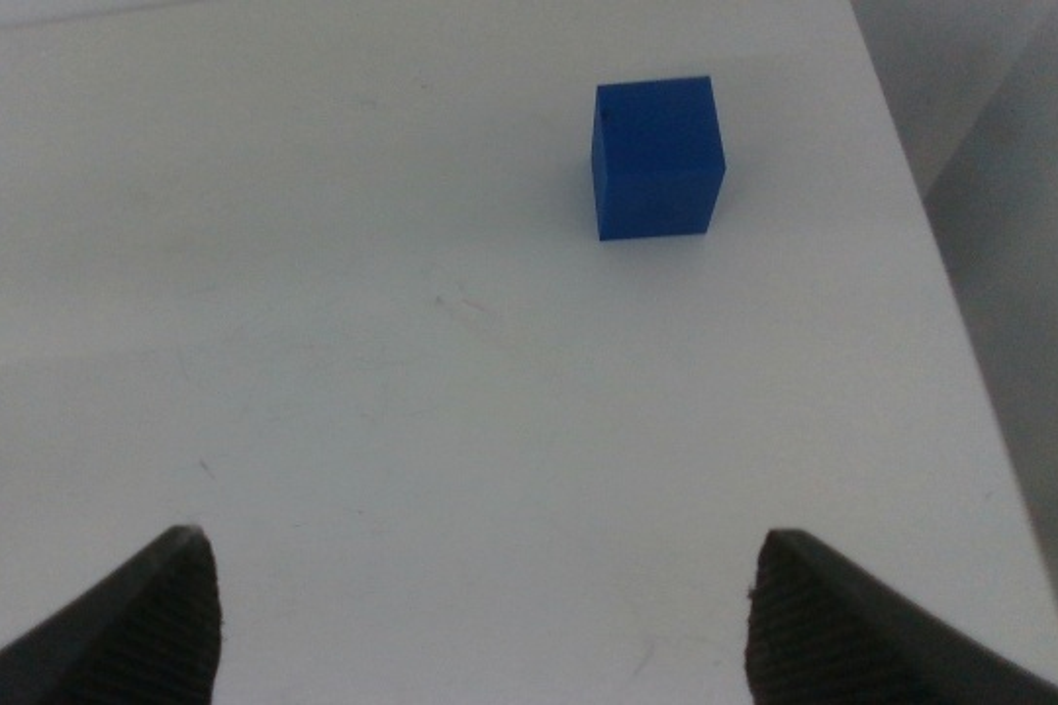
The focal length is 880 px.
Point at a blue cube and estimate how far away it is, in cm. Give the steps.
Location: (657, 159)
Edges: (651, 81), (663, 233)
Span in the image = sqrt((663 - 651)^2 + (233 - 81)^2) = 152 px
Actual span ≈ 6.9 cm
Depth = focal length * actual span / span in the image = 880 * 6.9 / 152 = 39.9 cm
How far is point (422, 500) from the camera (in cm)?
38.0
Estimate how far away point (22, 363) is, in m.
0.435
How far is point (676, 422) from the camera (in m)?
0.382
